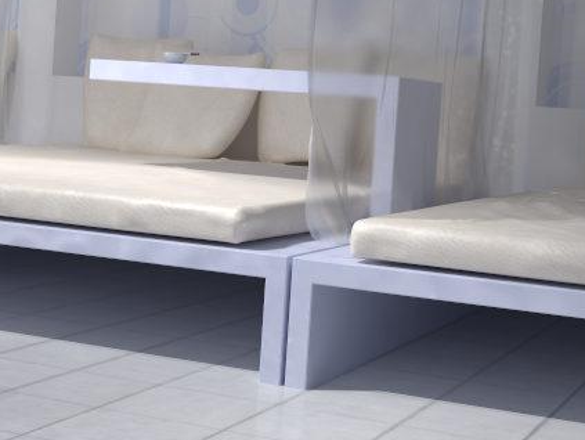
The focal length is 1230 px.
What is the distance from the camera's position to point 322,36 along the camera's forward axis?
2921 mm

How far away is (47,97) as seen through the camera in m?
5.53

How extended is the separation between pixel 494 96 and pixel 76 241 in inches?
71.9

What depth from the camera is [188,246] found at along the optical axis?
2946 millimetres

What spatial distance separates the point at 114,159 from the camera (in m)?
4.46

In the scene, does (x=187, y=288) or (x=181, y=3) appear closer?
(x=187, y=288)

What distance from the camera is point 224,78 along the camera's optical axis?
3781 millimetres

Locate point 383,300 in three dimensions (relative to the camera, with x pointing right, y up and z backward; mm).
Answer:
(243, -214, -3271)

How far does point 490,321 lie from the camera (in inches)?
154

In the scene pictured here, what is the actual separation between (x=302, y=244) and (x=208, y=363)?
37 centimetres

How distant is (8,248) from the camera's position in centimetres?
494

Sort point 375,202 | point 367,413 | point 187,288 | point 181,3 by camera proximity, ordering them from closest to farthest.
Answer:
point 367,413
point 375,202
point 187,288
point 181,3

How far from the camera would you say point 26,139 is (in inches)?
220

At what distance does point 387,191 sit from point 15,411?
4.22ft

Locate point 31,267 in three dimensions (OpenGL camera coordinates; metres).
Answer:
(-0.93, -0.17, -4.46)

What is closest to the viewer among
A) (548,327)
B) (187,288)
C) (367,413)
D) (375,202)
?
(367,413)

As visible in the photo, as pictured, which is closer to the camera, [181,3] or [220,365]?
[220,365]

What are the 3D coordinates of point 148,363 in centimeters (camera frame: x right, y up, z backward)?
(-35, -35, -302)

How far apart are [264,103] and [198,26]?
0.66m

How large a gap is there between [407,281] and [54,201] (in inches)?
37.5

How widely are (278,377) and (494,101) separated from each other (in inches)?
71.2

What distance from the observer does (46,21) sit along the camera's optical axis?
18.1ft

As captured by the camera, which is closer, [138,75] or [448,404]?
[448,404]
